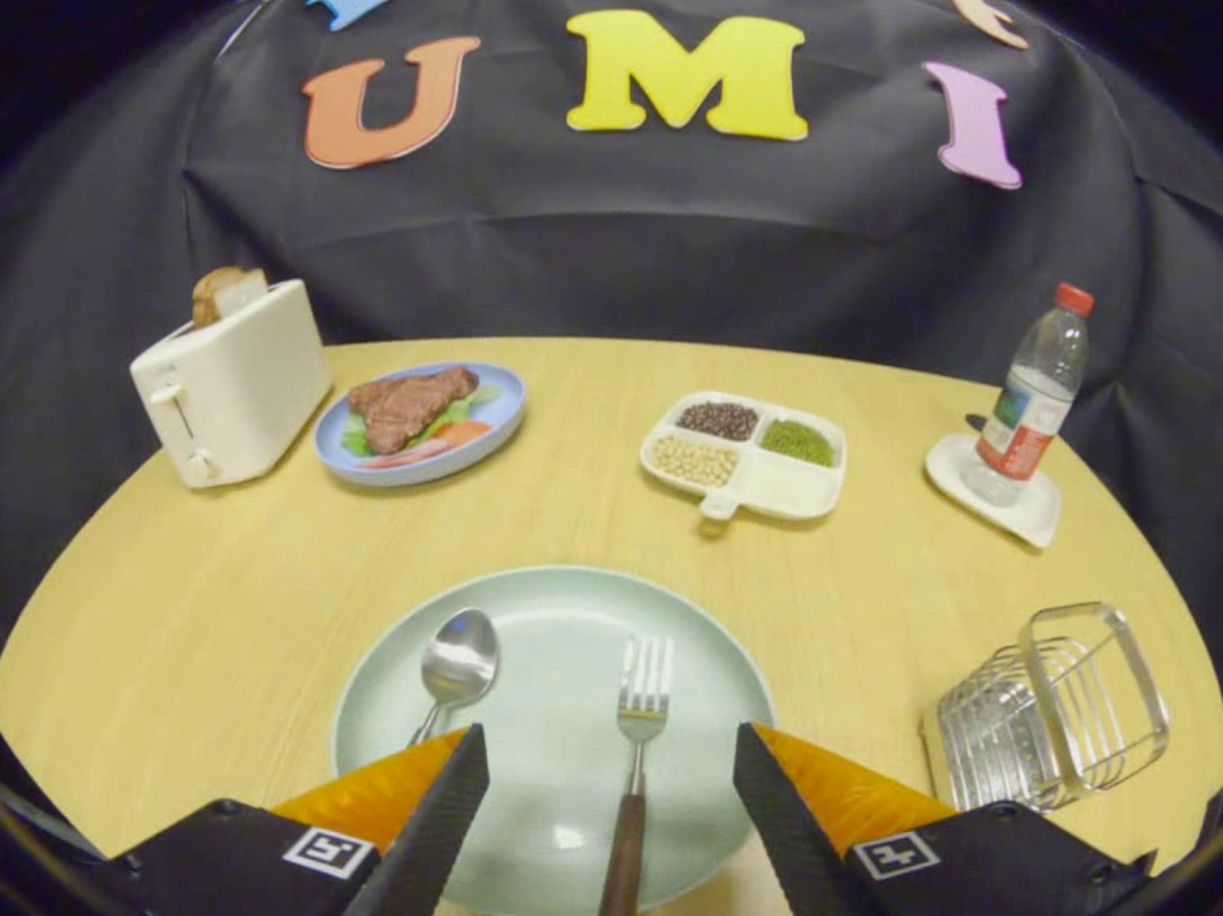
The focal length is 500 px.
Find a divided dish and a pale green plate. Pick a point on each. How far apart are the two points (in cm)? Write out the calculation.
Divided dish: pixel (744, 453), depth ≈ 38.2 cm
Pale green plate: pixel (554, 629), depth ≈ 25.8 cm
Gap in the image plane ≈ 17.9 cm
Depth gap = 38.2 - 25.8 = 12.4 cm
Distance = sqrt(gap in the image plane^2 + depth gap^2) = sqrt(17.9^2 + 12.4^2) = 21.8 cm
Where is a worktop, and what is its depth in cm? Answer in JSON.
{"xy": [210, 629], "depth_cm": 23.6}
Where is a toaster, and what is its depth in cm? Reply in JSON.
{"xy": [234, 386], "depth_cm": 29.9}
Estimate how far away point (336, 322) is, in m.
0.709
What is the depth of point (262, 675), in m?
0.218
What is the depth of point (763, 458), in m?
0.380
